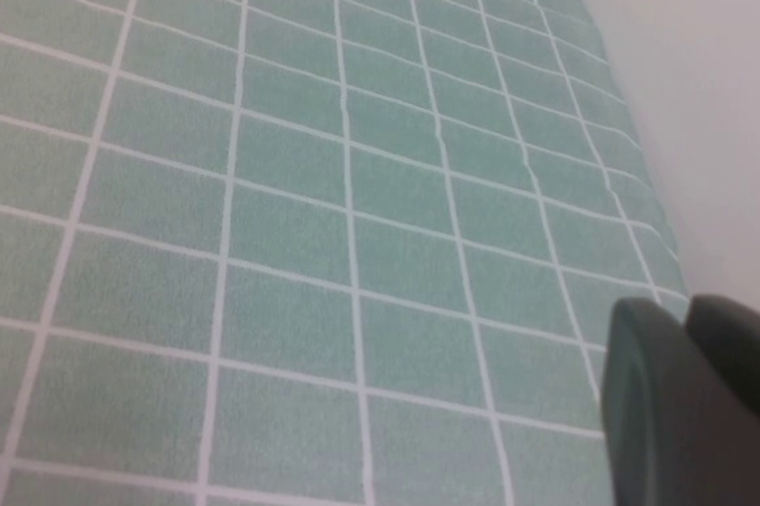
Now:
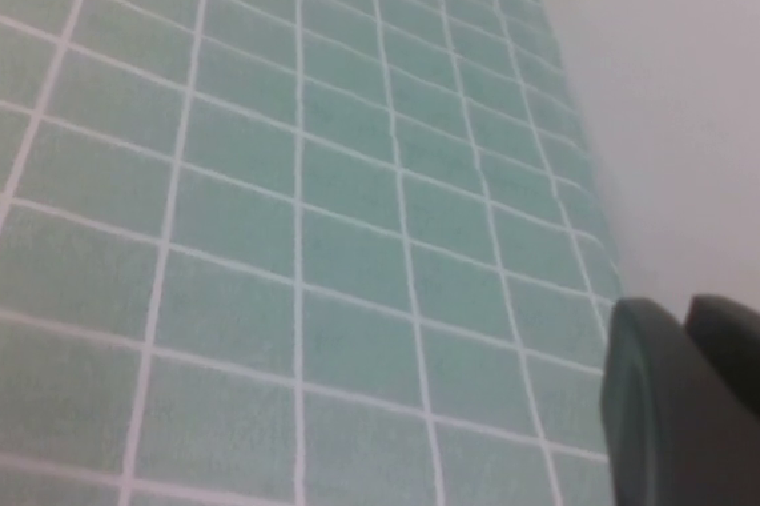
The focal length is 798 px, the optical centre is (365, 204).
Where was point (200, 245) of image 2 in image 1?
[257, 259]
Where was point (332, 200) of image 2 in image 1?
[382, 206]
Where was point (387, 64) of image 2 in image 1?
[429, 68]
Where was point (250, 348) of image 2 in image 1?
[312, 356]
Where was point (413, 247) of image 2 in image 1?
[466, 248]
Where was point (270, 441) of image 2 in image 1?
[338, 446]
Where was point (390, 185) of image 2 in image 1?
[439, 188]
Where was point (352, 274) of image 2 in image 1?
[407, 279]
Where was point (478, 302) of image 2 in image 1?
[536, 299]
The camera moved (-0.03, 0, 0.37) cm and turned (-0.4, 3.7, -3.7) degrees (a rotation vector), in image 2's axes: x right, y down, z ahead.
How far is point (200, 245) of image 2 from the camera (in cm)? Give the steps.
Match in image 1: (257, 259)
Lens distortion: small
Corrected for the turn = (257, 259) rotated by (0.4, -3.7, 3.7) degrees = (201, 245)
Shift in x = 201 − 200 = 1 px, too small to triangulate
Depth ≈ 29.9 cm
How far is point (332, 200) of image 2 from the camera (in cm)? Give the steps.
Match in image 1: (382, 206)
Lens distortion: small
Corrected for the turn = (382, 206) rotated by (0.4, -3.7, 3.7) degrees = (330, 200)
Shift in x = 330 − 332 = -2 px, too small to triangulate
Depth ≈ 36.3 cm
